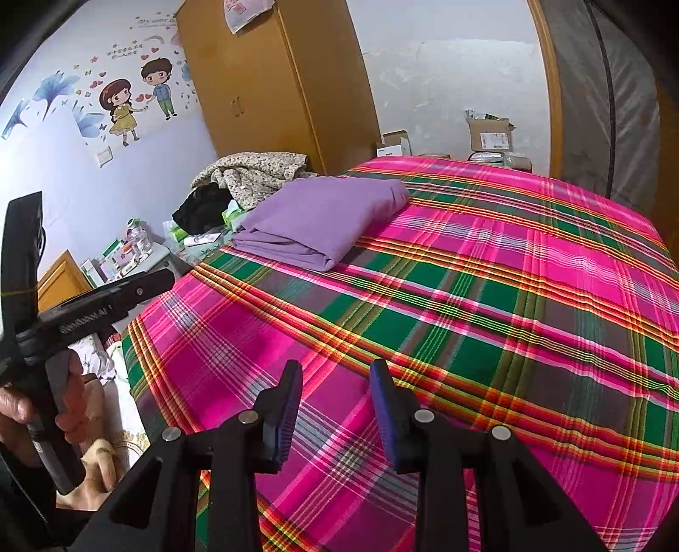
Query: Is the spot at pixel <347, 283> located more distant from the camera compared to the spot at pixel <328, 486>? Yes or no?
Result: Yes
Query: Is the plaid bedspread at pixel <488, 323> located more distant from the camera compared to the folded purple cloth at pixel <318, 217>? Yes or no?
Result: No
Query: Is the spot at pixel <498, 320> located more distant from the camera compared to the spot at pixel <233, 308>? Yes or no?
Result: No
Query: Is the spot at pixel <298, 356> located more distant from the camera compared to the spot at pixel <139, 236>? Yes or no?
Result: No
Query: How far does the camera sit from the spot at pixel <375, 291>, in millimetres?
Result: Roughly 250 mm
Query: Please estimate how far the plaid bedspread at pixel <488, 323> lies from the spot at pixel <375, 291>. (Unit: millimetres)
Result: Roughly 110 mm
